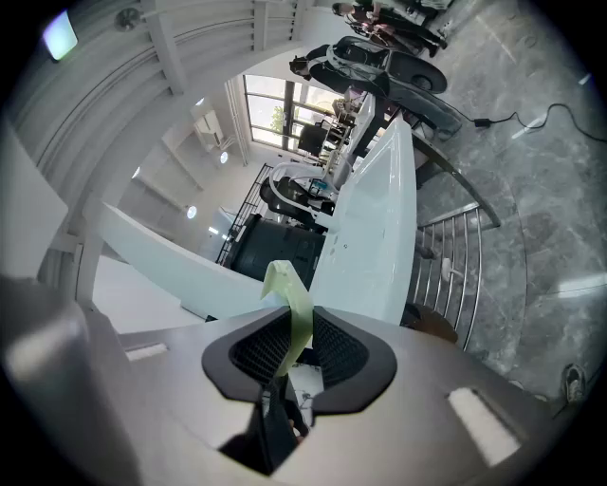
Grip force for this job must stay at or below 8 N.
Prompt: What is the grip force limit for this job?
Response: 8 N

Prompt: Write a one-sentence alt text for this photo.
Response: A fisheye view of a bright indoor room, with a black ribbed gripper holding a pale green strip near a white tabletop.

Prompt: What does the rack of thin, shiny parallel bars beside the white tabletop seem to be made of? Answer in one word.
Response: Metal

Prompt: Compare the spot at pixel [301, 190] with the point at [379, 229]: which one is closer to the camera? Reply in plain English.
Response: Of the spot at pixel [301, 190] and the point at [379, 229], the camera is closer to the point at [379, 229].

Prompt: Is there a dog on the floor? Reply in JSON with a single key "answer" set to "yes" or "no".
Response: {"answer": "no"}

